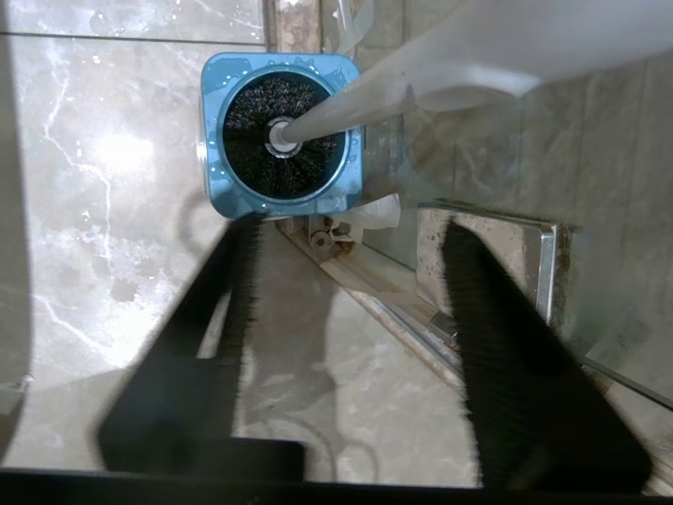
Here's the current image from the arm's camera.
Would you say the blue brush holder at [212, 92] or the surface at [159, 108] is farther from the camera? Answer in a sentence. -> Looking at the blue brush holder at [212, 92] and the surface at [159, 108], the one further back is the surface at [159, 108].
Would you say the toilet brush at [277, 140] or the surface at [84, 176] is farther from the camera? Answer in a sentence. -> Looking at the toilet brush at [277, 140] and the surface at [84, 176], the one further back is the surface at [84, 176].
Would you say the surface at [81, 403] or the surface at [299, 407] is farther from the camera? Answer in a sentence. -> Looking at the surface at [81, 403] and the surface at [299, 407], the one further back is the surface at [299, 407].
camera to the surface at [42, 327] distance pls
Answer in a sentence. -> Relative to the camera, the surface at [42, 327] sits at a depth of 38.4 cm.
